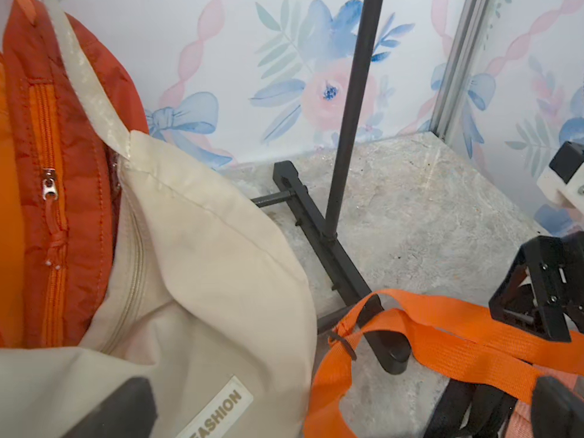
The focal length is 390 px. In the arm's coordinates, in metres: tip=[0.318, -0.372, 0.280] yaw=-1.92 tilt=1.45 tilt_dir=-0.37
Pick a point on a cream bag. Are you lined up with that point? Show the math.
Cream bag: pixel (184, 297)
Spot straight below the gripper: below the image
Offset right in the image ≈ -0.103 m
Offset up in the image ≈ 0.162 m
Image right, in the arm's axes = (cos(yaw), sin(yaw)) = (cos(-1.92), sin(-1.92)) = (-0.342, -0.940)
Image up, in the arm's axes = (-sin(yaw), cos(yaw)) = (0.940, -0.342)
Move = offset right × image right + offset up × image up = -0.103 × (-0.342, -0.940) + 0.162 × (0.940, -0.342) = (0.188, 0.041) m
Target = tip + move = (0.318, -0.372) + (0.188, 0.041) = (0.506, -0.331) m
Distance to move = √(0.188² + 0.041²) = 0.192 m
Lined up (within 0.02 m)? 0.192 ≥ 0.02, so no
